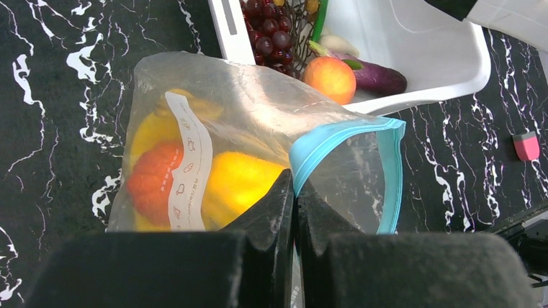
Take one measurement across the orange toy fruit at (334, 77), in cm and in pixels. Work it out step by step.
Physical size ≈ 6.5 cm
Opposite edges: (309, 63), (355, 90)
Size in the image = √((355 − 309)² + (90 − 63)²) = 53 px
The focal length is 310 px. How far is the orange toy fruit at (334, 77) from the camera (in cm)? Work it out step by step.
Distance = focal length × physical size / size in the image = 310 × 6.5 / 53 = 38.0 cm
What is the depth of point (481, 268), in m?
0.03
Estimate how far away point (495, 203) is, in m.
0.56
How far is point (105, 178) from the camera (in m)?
0.33
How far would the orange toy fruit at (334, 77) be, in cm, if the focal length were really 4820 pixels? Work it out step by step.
Distance = focal length × physical size / size in the image = 4820 × 6.5 / 53 = 591.1 cm
